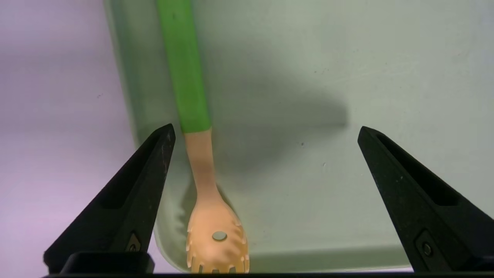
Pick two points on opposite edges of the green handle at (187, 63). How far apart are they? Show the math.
Actual size ≈ 1.5 cm
Edge pixels: (168, 67), (200, 62)
Size in the image = √((200 - 168)² + (67 - 62)²) = 32 px
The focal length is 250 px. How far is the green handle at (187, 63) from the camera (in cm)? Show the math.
Depth = focal length · actual size / size in the image = 250 · 1.5 / 32 = 11.7 cm
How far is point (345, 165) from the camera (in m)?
0.149
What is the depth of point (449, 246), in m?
0.068
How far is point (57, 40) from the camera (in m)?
0.121
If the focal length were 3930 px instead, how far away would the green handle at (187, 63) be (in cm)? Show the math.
Depth = focal length · actual size / size in the image = 3930 · 1.5 / 32 = 184.2 cm
